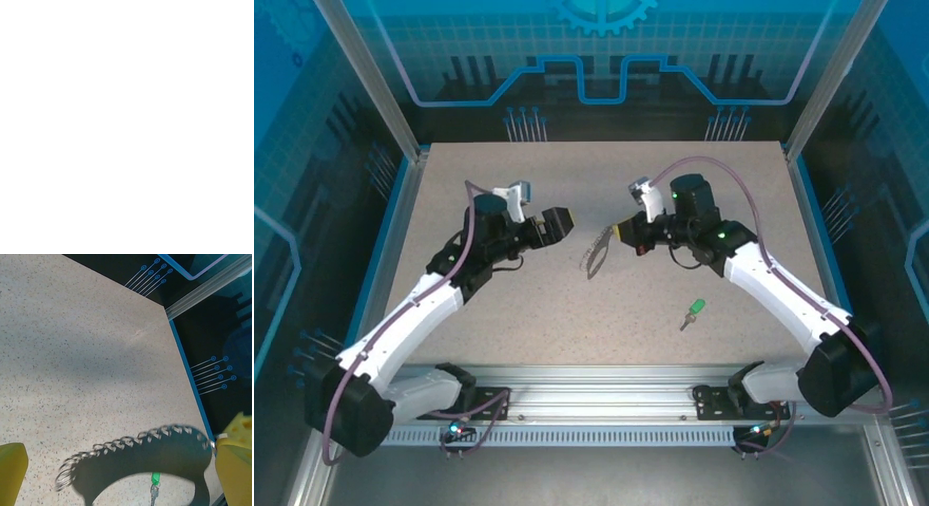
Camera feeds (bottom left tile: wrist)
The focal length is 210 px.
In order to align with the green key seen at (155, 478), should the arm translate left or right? right
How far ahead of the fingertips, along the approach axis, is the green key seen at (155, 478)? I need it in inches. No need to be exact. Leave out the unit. 9
